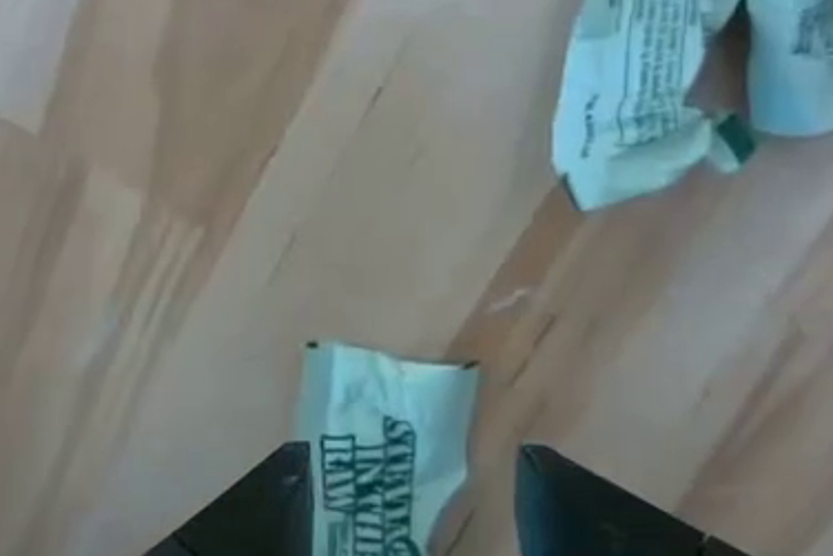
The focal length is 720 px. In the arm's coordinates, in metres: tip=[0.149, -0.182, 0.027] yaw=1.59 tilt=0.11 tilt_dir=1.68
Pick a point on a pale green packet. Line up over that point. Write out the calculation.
Pale green packet: at (382, 406)
Spot straight below the gripper: (394, 415)
Gap right in the image ~ -0.002 m
Gap up in the image ~ 0.002 m
Image right, in the arm's axes = (cos(yaw), sin(yaw)) = (cos(1.59), sin(1.59)) = (-0.019, 1.000)
Image up, in the arm's axes = (-sin(yaw), cos(yaw)) = (-1.000, -0.019)
Move = gap right * image right + gap up * image up = -0.002 * (-0.019, 1.000) + 0.002 * (-1.000, -0.019) = (-0.002, -0.002) m
Target = tip + move = (0.149, -0.182) + (-0.002, -0.002) = (0.147, -0.184) m
Distance to move = sqrt((-0.002)**2 + (-0.002)**2) = 0.003 m
Lined up before moving (within 0.02 m)? 0.003 < 0.02, so yes
